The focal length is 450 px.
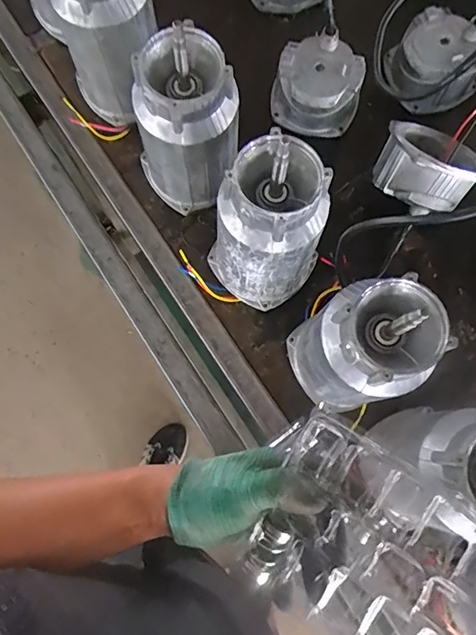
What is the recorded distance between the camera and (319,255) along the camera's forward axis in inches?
25.35

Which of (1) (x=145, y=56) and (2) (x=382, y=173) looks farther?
(2) (x=382, y=173)

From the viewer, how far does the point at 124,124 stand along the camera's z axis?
69.2cm

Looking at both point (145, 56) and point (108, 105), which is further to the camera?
point (108, 105)

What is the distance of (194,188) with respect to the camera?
60.7 centimetres

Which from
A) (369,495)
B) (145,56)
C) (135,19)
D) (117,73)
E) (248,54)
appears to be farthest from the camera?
(248,54)

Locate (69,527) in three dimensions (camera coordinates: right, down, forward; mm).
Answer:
(-127, 158, 341)

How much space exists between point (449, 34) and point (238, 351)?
556 millimetres

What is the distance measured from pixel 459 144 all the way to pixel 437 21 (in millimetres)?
231

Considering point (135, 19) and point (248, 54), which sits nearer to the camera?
point (135, 19)

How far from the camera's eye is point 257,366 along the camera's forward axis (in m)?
0.621

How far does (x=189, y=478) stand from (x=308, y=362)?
0.771 ft

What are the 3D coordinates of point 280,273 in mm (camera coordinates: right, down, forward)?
(50, -52, 535)

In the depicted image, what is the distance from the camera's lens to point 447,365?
2.034ft

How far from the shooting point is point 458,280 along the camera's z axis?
648mm

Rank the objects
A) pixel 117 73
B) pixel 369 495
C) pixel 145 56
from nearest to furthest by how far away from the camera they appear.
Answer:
pixel 369 495 → pixel 145 56 → pixel 117 73

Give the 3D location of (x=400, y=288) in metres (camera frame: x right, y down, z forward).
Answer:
(0.153, -0.028, 0.425)

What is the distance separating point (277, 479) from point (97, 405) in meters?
1.370

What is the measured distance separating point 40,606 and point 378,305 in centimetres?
35.3

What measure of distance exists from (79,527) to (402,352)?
1.044ft

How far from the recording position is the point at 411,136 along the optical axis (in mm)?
655

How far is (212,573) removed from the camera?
0.444 metres

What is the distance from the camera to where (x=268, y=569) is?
1.086ft
